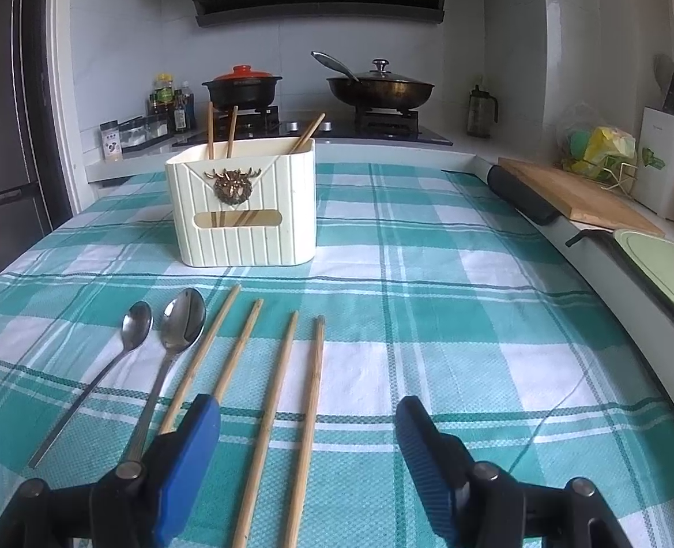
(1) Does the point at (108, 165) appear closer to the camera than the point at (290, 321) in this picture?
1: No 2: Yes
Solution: 1
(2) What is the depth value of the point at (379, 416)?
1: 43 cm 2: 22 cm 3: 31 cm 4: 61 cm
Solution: 2
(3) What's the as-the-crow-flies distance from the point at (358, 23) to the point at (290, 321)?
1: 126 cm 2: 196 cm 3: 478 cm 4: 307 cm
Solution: 1
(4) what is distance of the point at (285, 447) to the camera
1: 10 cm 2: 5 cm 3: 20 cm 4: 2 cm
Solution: 3
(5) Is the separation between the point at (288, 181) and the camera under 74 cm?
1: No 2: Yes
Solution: 2
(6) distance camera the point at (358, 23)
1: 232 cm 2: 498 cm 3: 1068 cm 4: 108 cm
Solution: 4
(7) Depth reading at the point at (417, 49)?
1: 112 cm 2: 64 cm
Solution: 1
